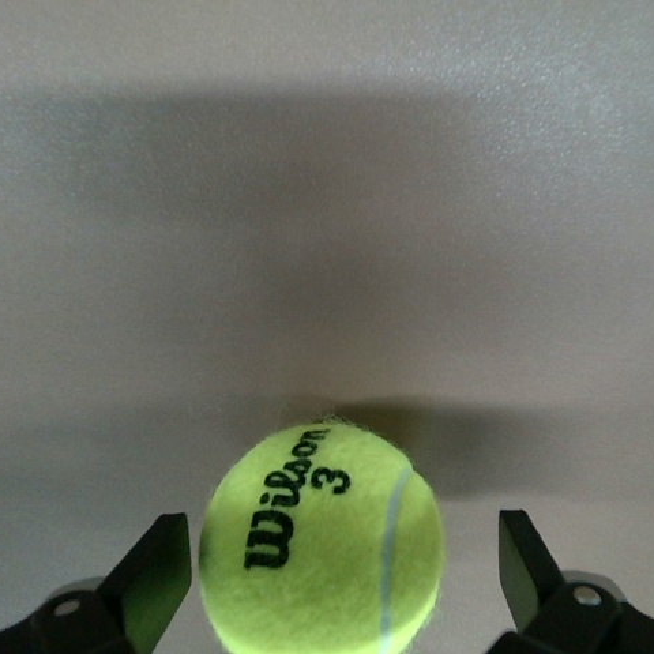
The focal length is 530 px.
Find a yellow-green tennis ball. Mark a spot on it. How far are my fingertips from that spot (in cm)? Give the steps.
Where the fingertips would meet: at (344, 521), depth ≈ 16.4 cm
Yellow-green tennis ball: at (323, 544), depth ≈ 12.4 cm
Forward = object depth - fingertip depth = 12.4 - 16.4 = -4.0 cm
Right of the fingertips ≈ -0.2 cm
Down from the fingertips ≈ -0.9 cm
Straight-line distance = √(forward² + right² + down²) = √((-4.0)² + (-0.2)² + (-0.9)²) = 4.1 cm
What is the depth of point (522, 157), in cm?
14.2
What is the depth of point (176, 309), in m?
0.16
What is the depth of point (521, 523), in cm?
13.9
